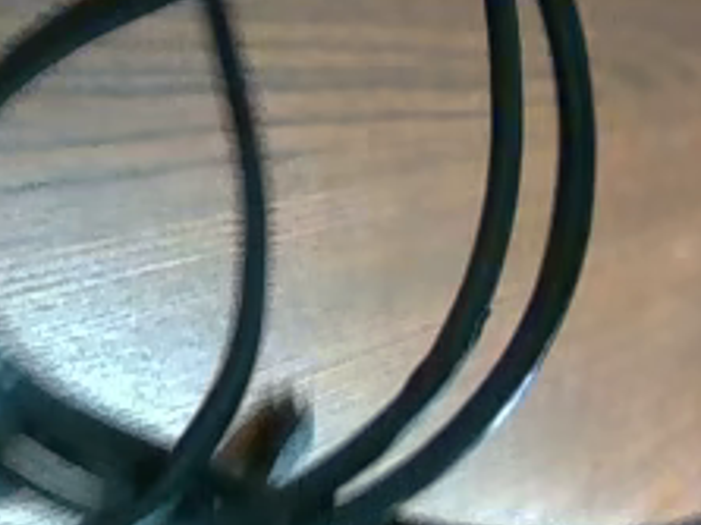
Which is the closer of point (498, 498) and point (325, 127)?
point (325, 127)

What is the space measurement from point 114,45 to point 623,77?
11.15 inches

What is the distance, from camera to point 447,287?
37.7 cm

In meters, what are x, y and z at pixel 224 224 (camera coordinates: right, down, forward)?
(-0.034, -0.010, 0.274)

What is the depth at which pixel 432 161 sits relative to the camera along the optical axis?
1.159 feet

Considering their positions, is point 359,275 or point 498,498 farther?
point 498,498

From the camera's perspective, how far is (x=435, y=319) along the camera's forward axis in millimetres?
373

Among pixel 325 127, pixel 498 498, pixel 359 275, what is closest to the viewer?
pixel 325 127

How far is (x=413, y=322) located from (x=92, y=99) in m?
0.16

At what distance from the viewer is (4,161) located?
0.695ft

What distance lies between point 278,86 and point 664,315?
1.093ft

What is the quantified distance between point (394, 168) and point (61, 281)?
0.444ft

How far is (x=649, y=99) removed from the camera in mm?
488

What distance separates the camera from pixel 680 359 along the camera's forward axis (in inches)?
23.30

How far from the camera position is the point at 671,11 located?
0.49m

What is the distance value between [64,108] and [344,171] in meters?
0.11

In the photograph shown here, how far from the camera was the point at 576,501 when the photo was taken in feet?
1.69

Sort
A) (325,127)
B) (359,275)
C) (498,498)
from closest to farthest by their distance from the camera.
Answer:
(325,127) → (359,275) → (498,498)

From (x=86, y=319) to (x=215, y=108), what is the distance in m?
0.07

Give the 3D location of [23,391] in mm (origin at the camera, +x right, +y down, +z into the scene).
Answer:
(-74, 29, 222)

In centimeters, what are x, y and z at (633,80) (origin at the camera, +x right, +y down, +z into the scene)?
(11.5, -7.6, 47.2)

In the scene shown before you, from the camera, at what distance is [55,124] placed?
0.22m
